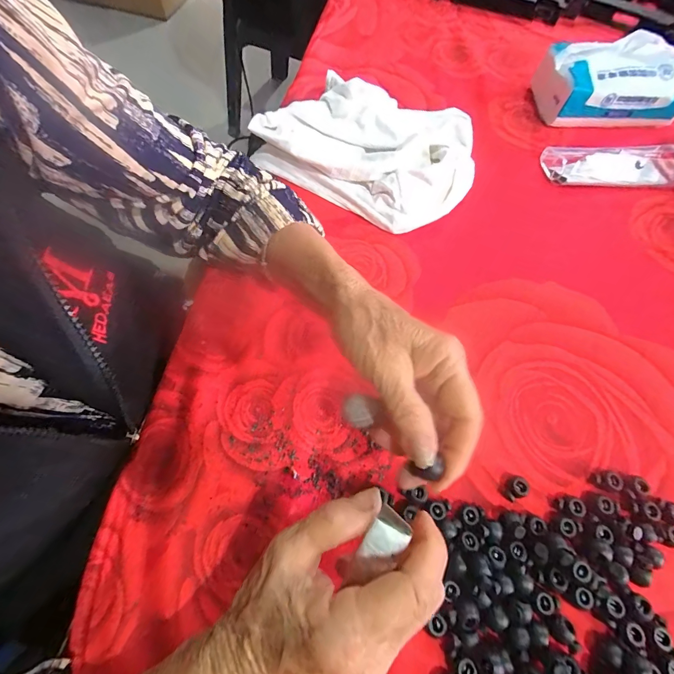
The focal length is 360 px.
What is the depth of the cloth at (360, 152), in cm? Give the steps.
Edge pixels: (253, 116), (472, 185)
True size ≈ 25.4 cm
Size in pixels = √((472 − 253)² + (185 − 116)²) = 230 px
Distance from the camera = focal length × true size / size in pixels = 360 × 25.4 / 230 = 39.8 cm
